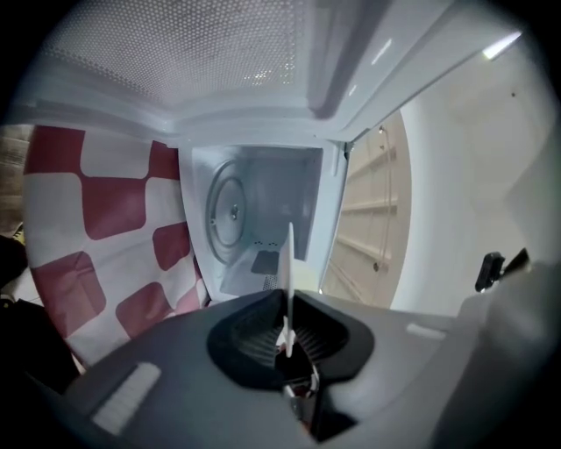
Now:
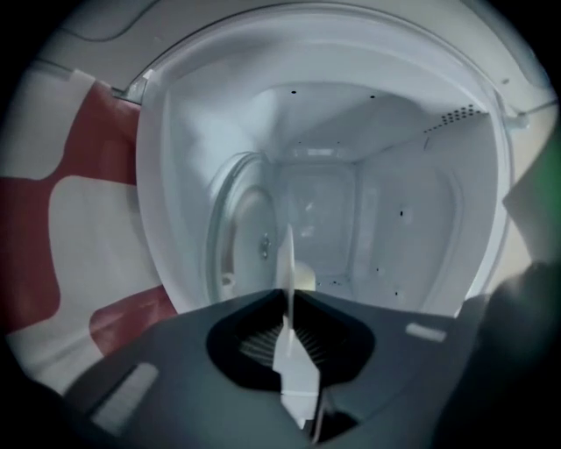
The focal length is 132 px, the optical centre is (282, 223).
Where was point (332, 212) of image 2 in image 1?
[287, 194]
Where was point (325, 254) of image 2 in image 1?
[282, 224]
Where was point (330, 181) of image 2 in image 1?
[286, 173]
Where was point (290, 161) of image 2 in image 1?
[258, 158]
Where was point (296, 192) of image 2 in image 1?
[262, 179]
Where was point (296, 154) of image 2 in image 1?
[261, 154]
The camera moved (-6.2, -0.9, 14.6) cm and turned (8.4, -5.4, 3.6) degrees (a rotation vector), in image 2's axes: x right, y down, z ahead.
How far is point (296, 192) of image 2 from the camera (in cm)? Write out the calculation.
In image 1: (262, 179)
Lens distortion: small
Corrected for the turn = (262, 179) rotated by (-8.4, 5.4, -3.6) degrees = (273, 201)
Parallax in x = 273 − 296 = -23 px
Pixels from centre = 273 − 282 = -9 px
Depth = (focal length × move right − pixels from centre × move ahead) ÷ parallax = (132 × (-6.2) − (-9) × 14.6) ÷ (-23) = (-818.4 − (-131.4)) ÷ (-23) = -687 ÷ (-23) = 29.9 cm
